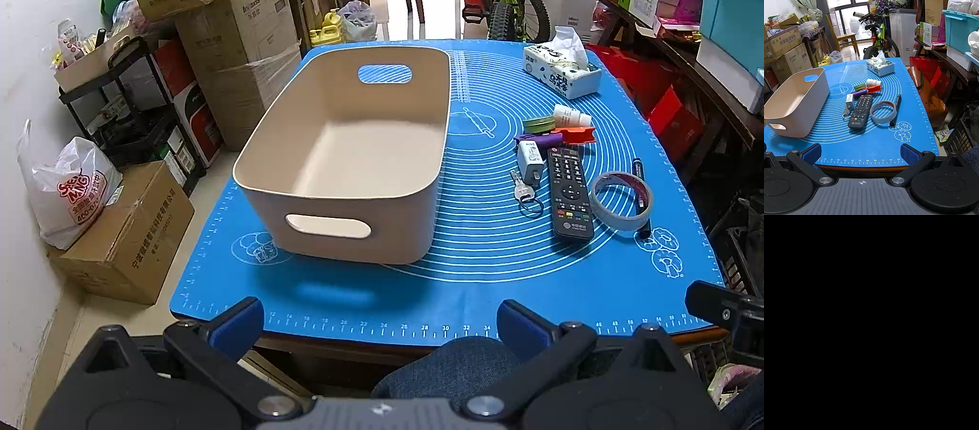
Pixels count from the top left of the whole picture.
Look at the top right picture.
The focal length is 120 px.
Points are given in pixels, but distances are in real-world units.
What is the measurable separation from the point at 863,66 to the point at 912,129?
504 millimetres

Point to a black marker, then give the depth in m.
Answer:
(898, 101), 0.422 m

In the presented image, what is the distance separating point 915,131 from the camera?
13.52 inches

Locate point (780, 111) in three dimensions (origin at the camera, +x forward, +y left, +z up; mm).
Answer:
(425, 388, -10)

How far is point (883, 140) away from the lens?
13.14 inches

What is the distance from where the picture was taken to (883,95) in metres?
0.48

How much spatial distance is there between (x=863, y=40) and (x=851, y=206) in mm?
3525

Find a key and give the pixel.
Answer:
[846,111]

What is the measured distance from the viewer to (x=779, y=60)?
2.887ft

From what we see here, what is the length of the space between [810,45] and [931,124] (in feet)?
5.29

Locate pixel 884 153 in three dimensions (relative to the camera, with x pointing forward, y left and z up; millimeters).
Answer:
(305, -36, -118)

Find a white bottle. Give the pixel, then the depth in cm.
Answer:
[873, 82], 49.7 cm

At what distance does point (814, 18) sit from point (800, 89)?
67.07 inches

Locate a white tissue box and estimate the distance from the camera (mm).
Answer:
(880, 67), 563 mm

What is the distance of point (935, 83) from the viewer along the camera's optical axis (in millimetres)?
885

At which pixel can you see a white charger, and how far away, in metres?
(850, 100), 0.421 metres

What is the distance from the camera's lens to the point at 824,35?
1.76m

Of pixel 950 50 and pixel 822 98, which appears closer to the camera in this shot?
pixel 822 98

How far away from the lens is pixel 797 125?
312 mm

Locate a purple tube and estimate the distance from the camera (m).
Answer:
(860, 92), 0.470 m

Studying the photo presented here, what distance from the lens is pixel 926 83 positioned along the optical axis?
0.82 meters

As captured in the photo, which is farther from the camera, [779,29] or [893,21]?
[893,21]

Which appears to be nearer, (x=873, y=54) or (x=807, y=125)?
(x=807, y=125)
